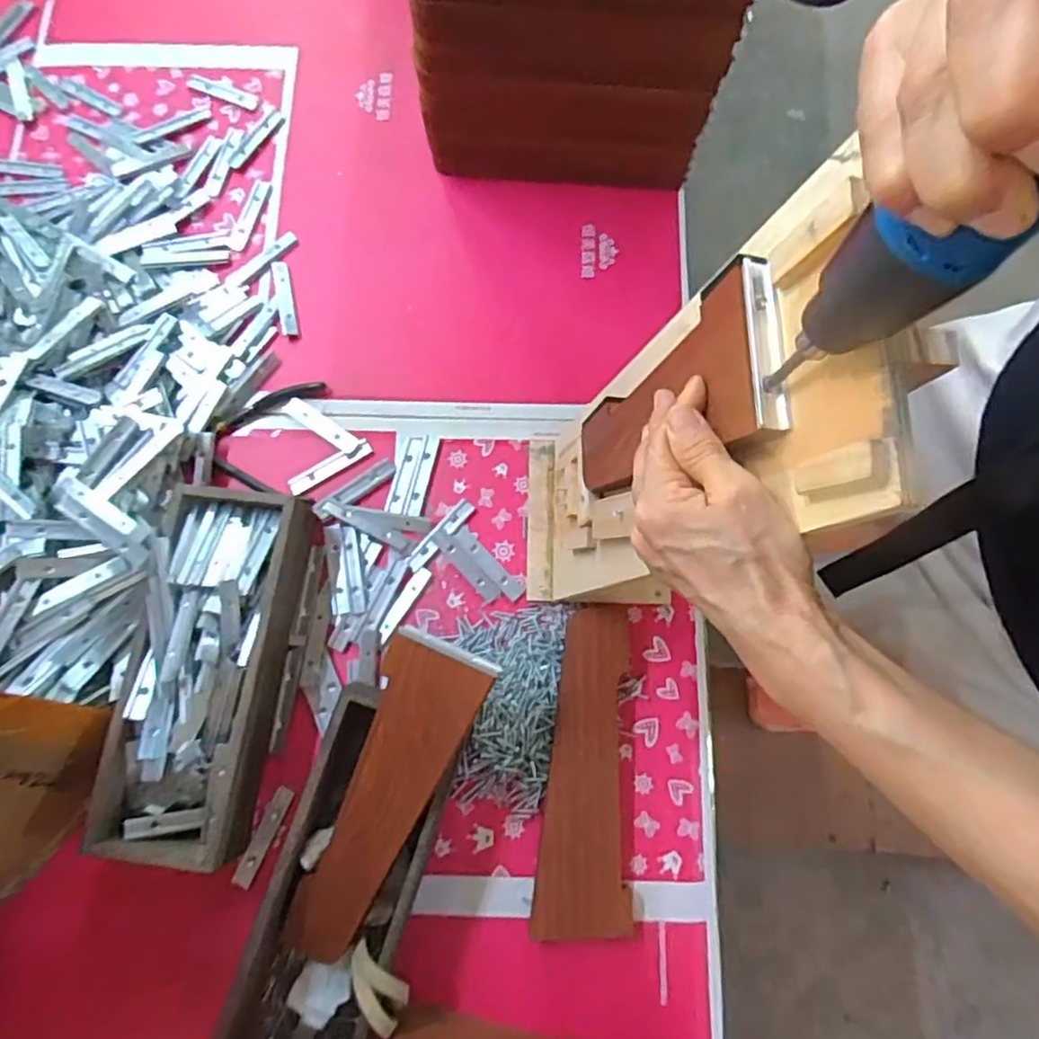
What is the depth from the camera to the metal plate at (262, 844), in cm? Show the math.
Edges: (287, 788), (238, 888)
Actual size parallel to the image plane ≈ 9.0 cm
Size in pixels = √((287 − 238)² + (888 − 788)²) = 111 px
Focal length ≈ 660 px
Distance from the camera = focal length × actual size ÷ size in pixels = 660 × 9.0 ÷ 111 = 53.5 cm
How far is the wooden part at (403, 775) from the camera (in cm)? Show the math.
Edges: (451, 647), (298, 954)
Actual size parallel to the image plane ≈ 24.6 cm
Size in pixels = √((451 − 298)² + (954 − 647)²) = 343 px
Distance from the camera = focal length × actual size ÷ size in pixels = 660 × 24.6 ÷ 343 = 47.3 cm
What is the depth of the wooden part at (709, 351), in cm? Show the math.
Edges: (581, 425), (782, 353)
Actual size parallel to the image plane ≈ 11.9 cm
Size in pixels = √((782 − 581)² + (425 − 353)²) = 214 px
Distance from the camera = focal length × actual size ÷ size in pixels = 660 × 11.9 ÷ 214 = 36.7 cm
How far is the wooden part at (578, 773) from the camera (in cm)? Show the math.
Edges: (582, 606), (582, 941)
Actual size parallel to the image plane ≈ 27.2 cm
Size in pixels = 941 − 606 = 335 px
Distance from the camera = focal length × actual size ÷ size in pixels = 660 × 27.2 ÷ 335 = 53.6 cm
